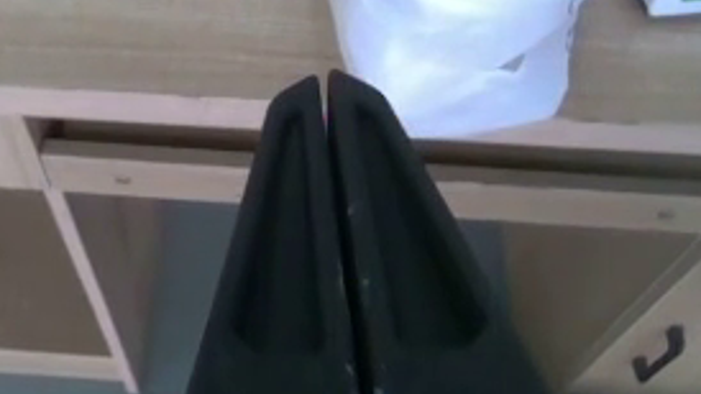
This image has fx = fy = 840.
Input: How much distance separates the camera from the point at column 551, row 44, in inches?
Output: 19.2 in
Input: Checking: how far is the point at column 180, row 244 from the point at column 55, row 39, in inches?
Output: 29.8 in
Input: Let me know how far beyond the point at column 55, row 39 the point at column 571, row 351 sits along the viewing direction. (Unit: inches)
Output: 19.0 in
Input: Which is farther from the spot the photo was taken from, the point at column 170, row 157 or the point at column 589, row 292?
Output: the point at column 589, row 292
